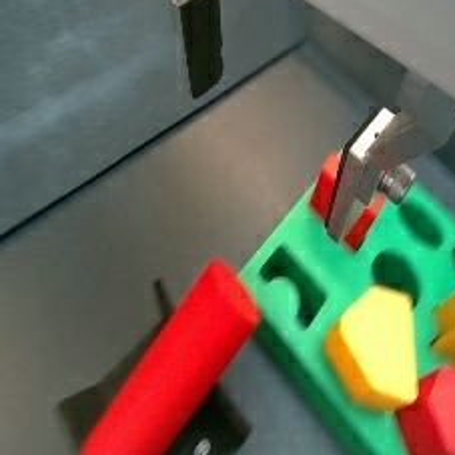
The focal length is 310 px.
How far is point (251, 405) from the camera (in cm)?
30.3
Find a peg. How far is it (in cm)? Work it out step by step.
Location: (181, 357)
Opposite edges: (145, 354), (205, 397)
Apparent size = sqrt((205 - 145)^2 + (397 - 354)^2) = 74 px
Physical size ≈ 5.0 cm
Depth = focal length * physical size / apparent size = 310 * 5.0 / 74 = 20.9 cm
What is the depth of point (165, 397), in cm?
21.4
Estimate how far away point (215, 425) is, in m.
0.285
